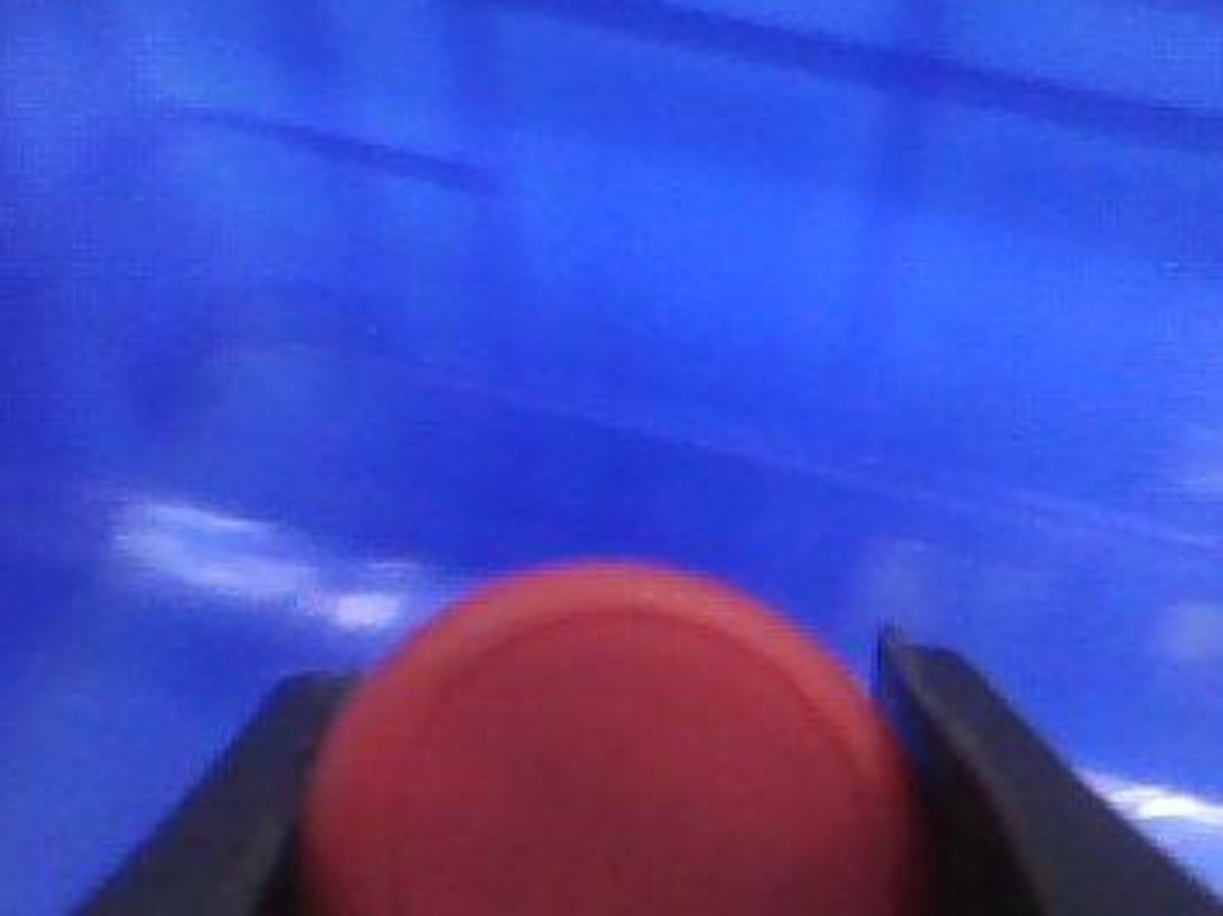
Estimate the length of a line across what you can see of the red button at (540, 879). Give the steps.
Actual size: about 3.5 cm
Endpoints: (305, 879), (927, 879)
Apparent size = 927 - 305 = 622 px
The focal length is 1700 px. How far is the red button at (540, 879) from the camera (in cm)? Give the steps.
Distance from the camera = focal length * actual size / apparent size = 1700 * 3.5 / 622 = 9.6 cm
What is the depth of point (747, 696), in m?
0.102
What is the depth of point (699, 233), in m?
0.275
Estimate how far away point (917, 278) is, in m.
0.267
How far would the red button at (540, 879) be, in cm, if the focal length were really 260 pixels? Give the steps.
Distance from the camera = focal length * actual size / apparent size = 260 * 3.5 / 622 = 1.5 cm
